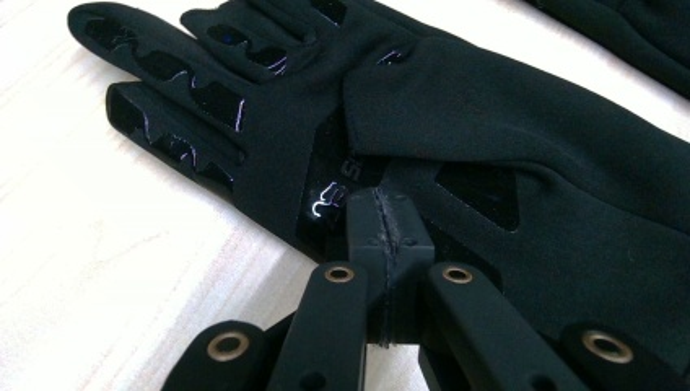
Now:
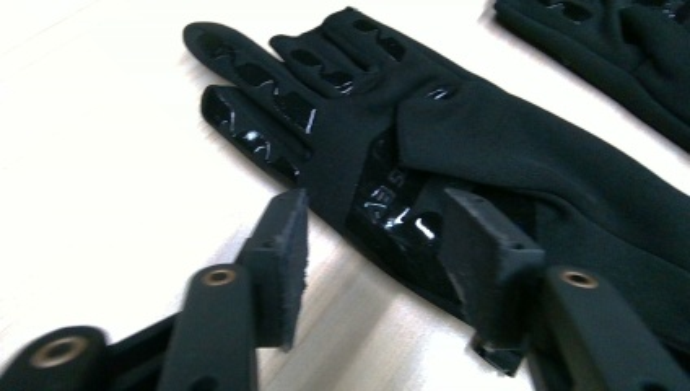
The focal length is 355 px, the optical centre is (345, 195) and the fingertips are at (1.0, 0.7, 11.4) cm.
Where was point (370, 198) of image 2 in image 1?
[322, 200]
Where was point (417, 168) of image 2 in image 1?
[372, 154]
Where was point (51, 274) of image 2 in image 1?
out of view
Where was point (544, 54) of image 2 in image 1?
out of view
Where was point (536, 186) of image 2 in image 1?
[513, 156]
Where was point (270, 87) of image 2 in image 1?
[186, 78]
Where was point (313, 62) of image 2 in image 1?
[236, 39]
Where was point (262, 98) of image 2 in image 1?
[177, 94]
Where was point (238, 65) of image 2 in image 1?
[142, 56]
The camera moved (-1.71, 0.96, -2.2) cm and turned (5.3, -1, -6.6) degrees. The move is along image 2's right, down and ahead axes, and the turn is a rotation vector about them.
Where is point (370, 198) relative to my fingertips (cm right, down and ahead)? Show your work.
Match in image 1: (322, 200)
Lens distortion: small
Without the rotation = (322, 200) rotated by (-5.3, 1, 6.6) degrees = (326, 231)
Disparity in x = 326 - 370 = -44 px
Pixels from centre = 326 - 345 = -19 px
Depth = (focal length · move right - pixels from centre · move ahead) / disparity = (355 · (-1.71) - (-19) · (-2.2)) / (-44) = (-607.05 - 41.8) / (-44) = -648.85 / (-44) = 14.7 cm
Right of the camera = (x - centre x) · depth / focal length = (370 - 345) · 14.7 / 355 = 1.0 cm
Down from the camera = (y - centre y) · depth / focal length = (198 - 195) · 14.7 / 355 = 0.1 cm
From the fingertips = (right, down, depth) - fingertips = (1.0, 0.1, 14.7) - (1.0, 0.7, 11.4) = (0.0, -0.6, 3.3) cm
Between the fingers? no
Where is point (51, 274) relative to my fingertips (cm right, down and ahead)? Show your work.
Match in image 1: out of view, so can't triangulate
Depth ≈ 12.3 cm
Right of the camera = (x - centre x) · depth / focal length = (51 - 345) · 12.3 / 355 = -10.2 cm
Down from the camera = (y - centre y) · depth / focal length = (274 - 195) · 12.3 / 355 = 2.7 cm
From the fingertips = (right, down, depth) - fingertips = (-10.2, 2.7, 12.3) - (1.0, 0.7, 11.4) = (-11.2, 2.0, 0.9) cm
Between the fingers? no
